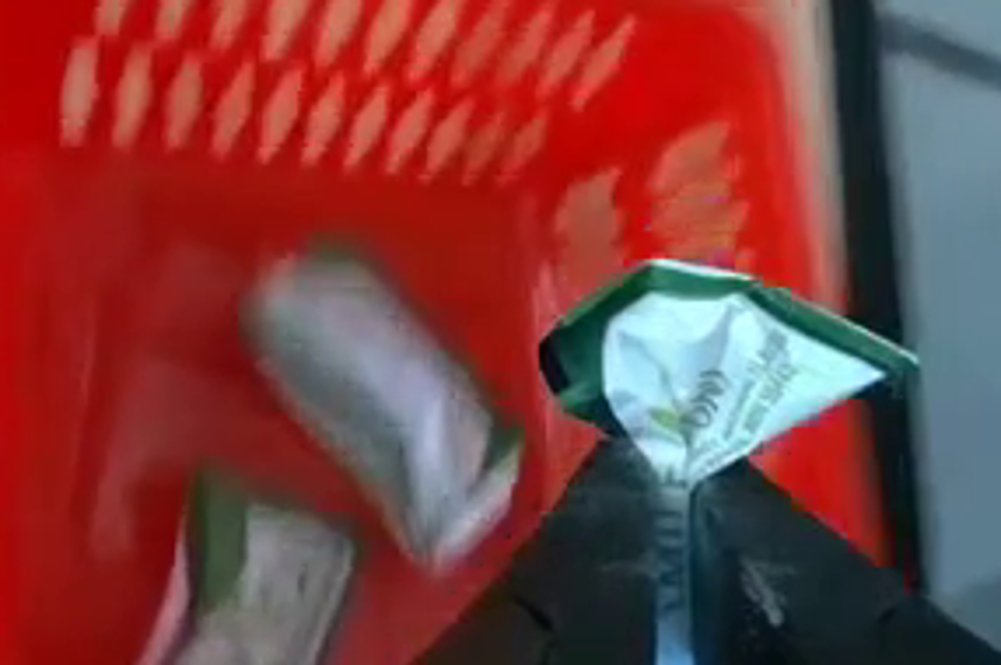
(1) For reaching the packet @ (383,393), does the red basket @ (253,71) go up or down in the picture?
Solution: down
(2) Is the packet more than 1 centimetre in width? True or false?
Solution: true
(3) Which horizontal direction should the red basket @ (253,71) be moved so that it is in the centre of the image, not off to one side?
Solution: right
